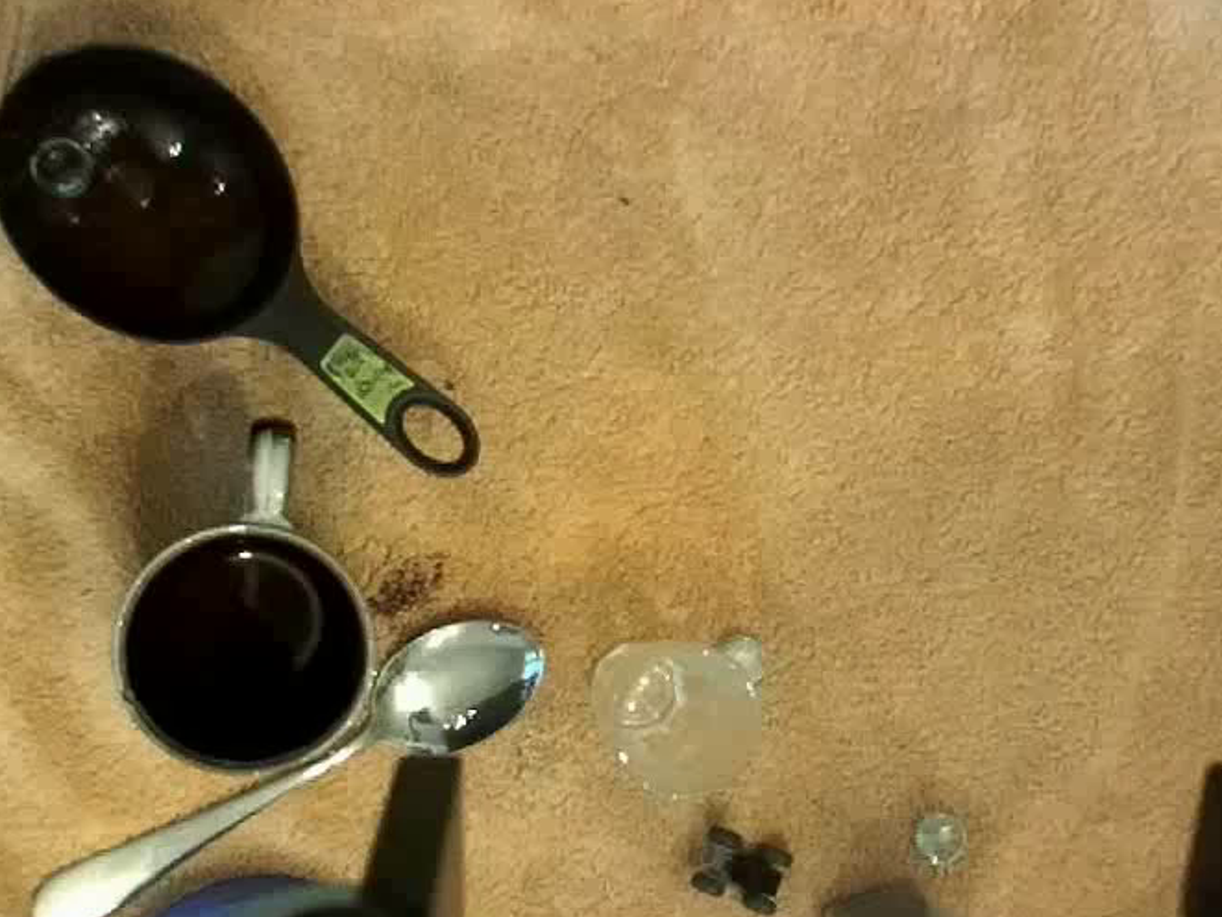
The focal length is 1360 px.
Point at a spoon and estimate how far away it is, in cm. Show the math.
Location: (459, 677)
Endpoints: (36, 895), (539, 643)
Size in the image = √((539 − 36)² + (895 − 643)²) = 563 px
Physical size ≈ 19.6 cm
Depth = focal length × physical size / size in the image = 1360 × 19.6 / 563 = 47.3 cm
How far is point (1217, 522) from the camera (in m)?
0.531
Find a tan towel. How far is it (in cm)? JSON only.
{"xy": [871, 280], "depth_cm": 49.0}
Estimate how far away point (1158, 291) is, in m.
0.507
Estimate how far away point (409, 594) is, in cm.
47.8
